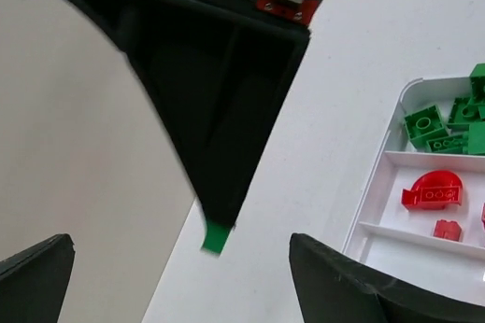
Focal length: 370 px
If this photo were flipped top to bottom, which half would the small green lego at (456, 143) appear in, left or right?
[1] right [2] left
1

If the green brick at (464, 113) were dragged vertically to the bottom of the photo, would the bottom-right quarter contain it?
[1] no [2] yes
2

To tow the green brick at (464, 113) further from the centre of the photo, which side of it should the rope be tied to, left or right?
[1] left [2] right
2

